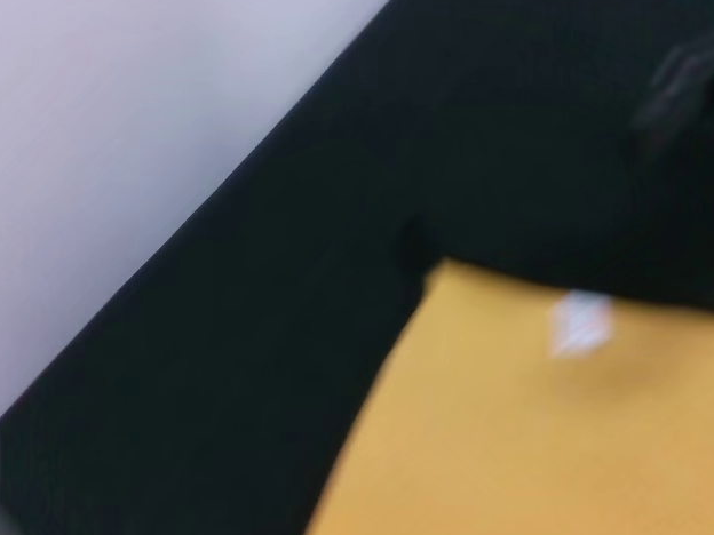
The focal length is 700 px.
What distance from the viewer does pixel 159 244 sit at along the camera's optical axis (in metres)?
0.47

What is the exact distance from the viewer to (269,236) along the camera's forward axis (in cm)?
45.9

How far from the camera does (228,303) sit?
16.60 inches

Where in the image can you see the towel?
(532, 449)

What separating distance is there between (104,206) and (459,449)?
0.820 feet

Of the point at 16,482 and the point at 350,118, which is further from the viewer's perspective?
the point at 350,118

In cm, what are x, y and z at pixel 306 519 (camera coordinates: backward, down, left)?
(-32.0, 11.5, 2.3)

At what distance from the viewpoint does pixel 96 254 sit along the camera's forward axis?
0.42m

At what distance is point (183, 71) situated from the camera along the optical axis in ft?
1.44

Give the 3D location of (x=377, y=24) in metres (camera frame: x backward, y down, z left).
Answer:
(-0.617, -0.214, -0.018)

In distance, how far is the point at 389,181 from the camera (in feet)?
1.59

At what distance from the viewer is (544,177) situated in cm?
46.9

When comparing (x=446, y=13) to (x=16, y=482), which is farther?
(x=446, y=13)

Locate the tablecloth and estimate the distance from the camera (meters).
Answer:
[256,335], 0.402 meters

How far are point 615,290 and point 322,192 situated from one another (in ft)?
0.66

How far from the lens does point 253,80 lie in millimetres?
502

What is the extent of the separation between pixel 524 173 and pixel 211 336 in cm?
23.4

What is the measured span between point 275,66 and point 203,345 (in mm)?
230

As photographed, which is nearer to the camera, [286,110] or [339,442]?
[339,442]
